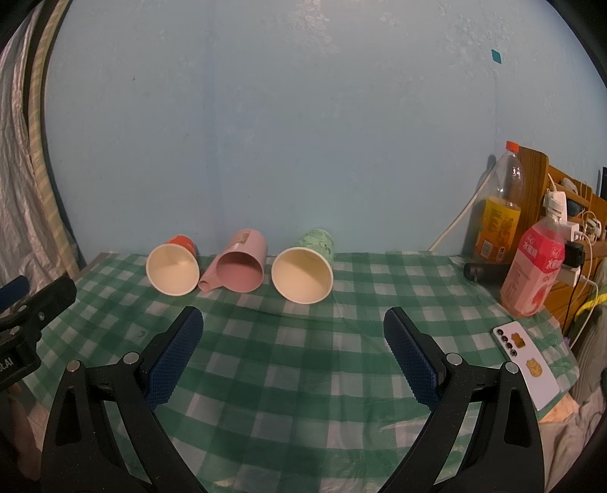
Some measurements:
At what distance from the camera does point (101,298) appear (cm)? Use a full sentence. The distance between the lens and point (101,298) is 30.9 centimeters.
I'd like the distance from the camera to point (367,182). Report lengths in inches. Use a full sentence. The camera sees point (367,182) at a depth of 15.0 inches.
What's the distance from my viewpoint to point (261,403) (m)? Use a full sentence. In camera coordinates, point (261,403) has a depth of 0.192 meters.
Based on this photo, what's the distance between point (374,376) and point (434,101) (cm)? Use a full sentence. Point (374,376) and point (434,101) sit about 43.1 centimeters from each other.
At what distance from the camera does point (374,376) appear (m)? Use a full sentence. Along the camera's viewing axis, point (374,376) is 0.215 meters out.
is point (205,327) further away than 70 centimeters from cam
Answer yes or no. No.
